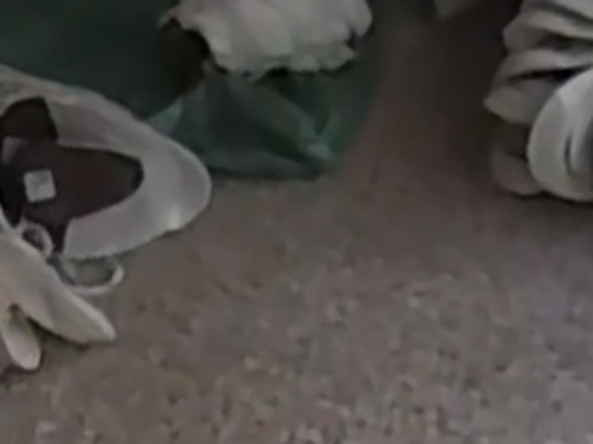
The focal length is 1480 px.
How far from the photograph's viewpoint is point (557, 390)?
4.107 feet

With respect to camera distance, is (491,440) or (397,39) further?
(397,39)

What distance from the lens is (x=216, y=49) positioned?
1.62 meters

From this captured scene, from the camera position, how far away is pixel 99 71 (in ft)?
5.49

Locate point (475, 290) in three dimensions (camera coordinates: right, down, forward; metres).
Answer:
(0.164, 0.063, 1.377)

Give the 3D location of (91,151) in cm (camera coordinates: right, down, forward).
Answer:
(-20.0, -6.9, 143.1)

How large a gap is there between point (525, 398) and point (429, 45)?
25.62 inches

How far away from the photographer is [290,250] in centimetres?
143.8

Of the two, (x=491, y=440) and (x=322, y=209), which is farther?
(x=322, y=209)

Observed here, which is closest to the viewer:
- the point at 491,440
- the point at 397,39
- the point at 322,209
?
the point at 491,440

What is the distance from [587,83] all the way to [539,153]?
8.8cm

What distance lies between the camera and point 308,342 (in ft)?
4.29

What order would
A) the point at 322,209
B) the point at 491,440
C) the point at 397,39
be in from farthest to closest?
1. the point at 397,39
2. the point at 322,209
3. the point at 491,440

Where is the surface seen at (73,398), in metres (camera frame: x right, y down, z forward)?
(-0.190, 0.151, 1.245)

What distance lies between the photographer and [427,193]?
60.06 inches

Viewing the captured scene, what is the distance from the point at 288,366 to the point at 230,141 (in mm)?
338

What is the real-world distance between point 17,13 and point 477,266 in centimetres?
68.2

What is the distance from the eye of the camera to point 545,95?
4.876ft

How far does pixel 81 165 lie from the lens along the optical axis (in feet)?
4.70

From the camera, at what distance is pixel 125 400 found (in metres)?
1.24

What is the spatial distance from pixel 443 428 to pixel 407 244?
27.7 centimetres

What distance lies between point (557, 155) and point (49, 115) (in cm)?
48.7
